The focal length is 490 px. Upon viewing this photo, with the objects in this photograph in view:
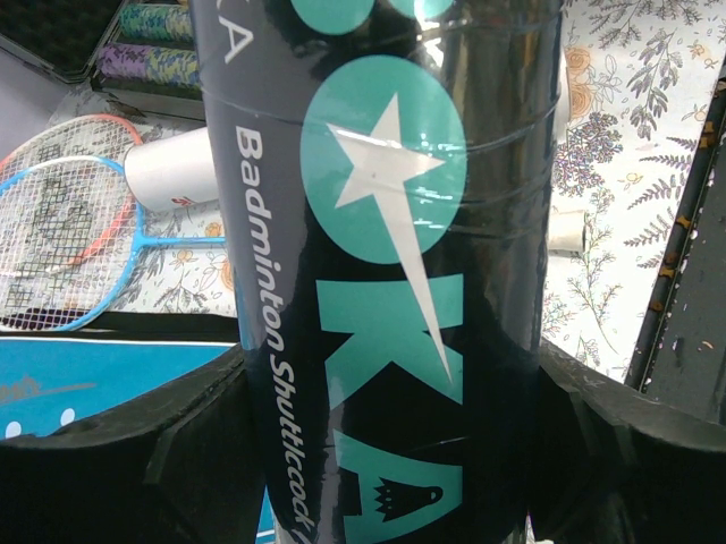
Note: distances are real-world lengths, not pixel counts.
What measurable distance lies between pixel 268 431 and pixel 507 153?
0.223ft

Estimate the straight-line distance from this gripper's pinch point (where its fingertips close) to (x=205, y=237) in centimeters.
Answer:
38.4

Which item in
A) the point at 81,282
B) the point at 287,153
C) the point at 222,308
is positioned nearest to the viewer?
the point at 287,153

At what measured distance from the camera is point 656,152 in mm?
362

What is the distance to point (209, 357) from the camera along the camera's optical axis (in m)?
0.427

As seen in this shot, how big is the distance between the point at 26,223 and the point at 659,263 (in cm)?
64.6

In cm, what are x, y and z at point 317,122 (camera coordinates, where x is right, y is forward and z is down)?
(-0.6, 6.8, -2.1)

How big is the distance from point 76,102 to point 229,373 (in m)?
0.666

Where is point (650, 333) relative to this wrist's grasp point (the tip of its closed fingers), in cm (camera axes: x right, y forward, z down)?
(18.9, 17.4, 2.3)

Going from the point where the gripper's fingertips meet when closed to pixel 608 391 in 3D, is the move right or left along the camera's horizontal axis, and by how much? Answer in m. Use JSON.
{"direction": "right", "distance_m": 0.034}

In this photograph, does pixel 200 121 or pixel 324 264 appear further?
pixel 200 121

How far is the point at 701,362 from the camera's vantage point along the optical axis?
304mm

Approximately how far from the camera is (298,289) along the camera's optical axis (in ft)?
0.257

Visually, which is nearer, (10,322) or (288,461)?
(288,461)

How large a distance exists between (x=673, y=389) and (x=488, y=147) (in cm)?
31.9

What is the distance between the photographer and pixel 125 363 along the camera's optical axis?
0.455 meters

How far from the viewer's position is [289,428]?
91mm

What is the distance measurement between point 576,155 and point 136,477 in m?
0.399

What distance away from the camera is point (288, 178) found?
7.3 centimetres

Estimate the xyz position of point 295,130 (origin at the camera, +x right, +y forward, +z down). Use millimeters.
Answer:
(-9, 69, -20)

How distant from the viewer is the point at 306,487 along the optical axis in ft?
0.309

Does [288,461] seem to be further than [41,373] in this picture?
No

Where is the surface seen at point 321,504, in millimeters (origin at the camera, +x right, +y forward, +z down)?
(-8, 94, 45)

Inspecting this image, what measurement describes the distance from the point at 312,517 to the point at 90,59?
60.5cm

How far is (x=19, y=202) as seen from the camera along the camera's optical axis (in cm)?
60.0

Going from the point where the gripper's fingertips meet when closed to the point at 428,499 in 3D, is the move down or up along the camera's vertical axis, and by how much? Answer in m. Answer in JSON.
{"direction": "down", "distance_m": 0.022}

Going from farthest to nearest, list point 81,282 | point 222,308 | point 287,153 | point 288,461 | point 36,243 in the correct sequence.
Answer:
point 36,243 → point 81,282 → point 222,308 → point 288,461 → point 287,153
